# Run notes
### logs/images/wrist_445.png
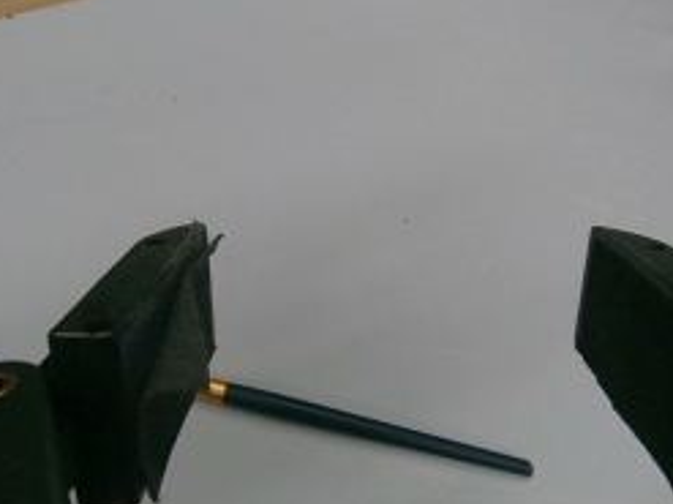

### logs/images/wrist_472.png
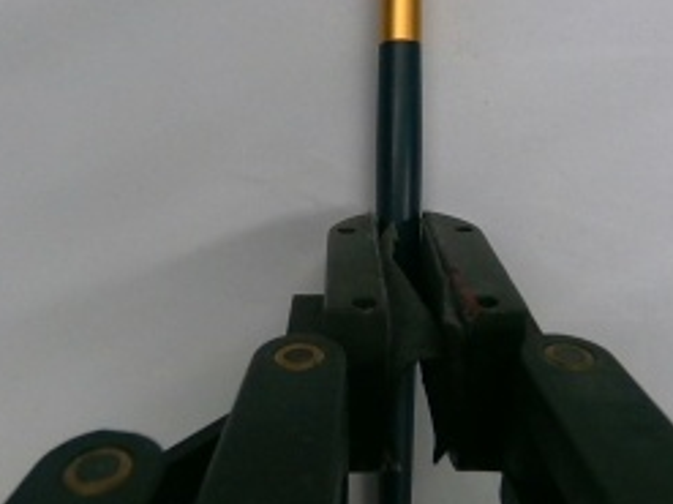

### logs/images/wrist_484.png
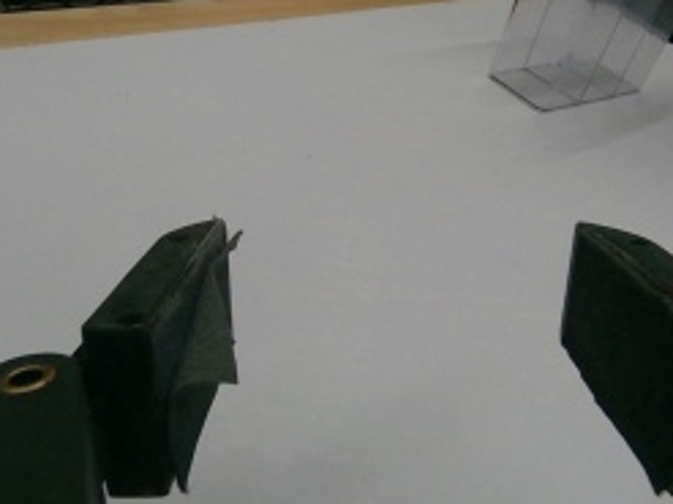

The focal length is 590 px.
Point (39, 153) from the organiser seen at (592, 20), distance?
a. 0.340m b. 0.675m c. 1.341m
a
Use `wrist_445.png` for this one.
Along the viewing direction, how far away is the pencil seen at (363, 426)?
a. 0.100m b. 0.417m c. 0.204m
c
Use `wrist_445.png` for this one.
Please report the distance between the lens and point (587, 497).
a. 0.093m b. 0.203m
b
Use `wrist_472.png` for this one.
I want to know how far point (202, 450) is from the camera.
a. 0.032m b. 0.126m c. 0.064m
c
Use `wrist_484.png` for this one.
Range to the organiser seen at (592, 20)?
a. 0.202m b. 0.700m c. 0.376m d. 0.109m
c
